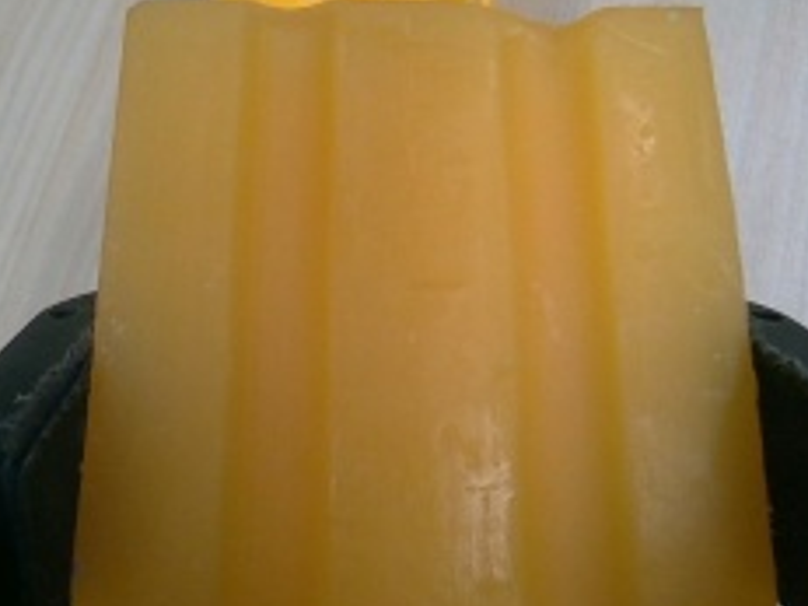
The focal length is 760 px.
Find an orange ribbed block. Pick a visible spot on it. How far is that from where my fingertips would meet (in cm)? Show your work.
Where the fingertips would meet: at (400, 338), depth ~ 11.4 cm
Orange ribbed block: at (424, 506), depth ~ 7.2 cm
Forward = object depth - fingertip depth = 7.2 - 11.4 = -4.2 cm
Right of the fingertips ~ -0.1 cm
Down from the fingertips ~ 1.3 cm
Total distance = sqrt(forward**2 + right**2 + down**2) = sqrt((-4.2)**2 + (-0.1)**2 + 1.3**2) = 4.4 cm
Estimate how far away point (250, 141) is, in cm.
8.1
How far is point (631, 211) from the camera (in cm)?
7.9
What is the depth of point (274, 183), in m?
0.080
